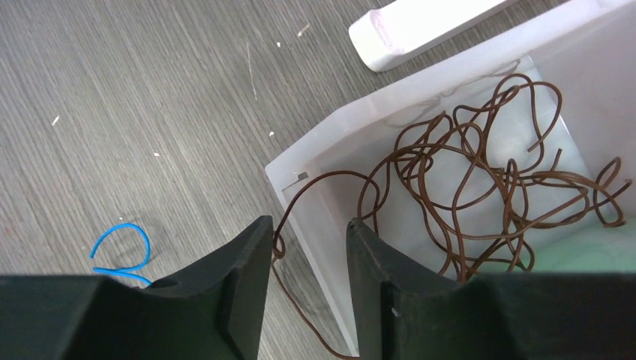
From the tips of the fingers, how far is it to the white plastic bin at <535, 48> (cm)? Roughly is fine.
Around 11 centimetres, I'd say.
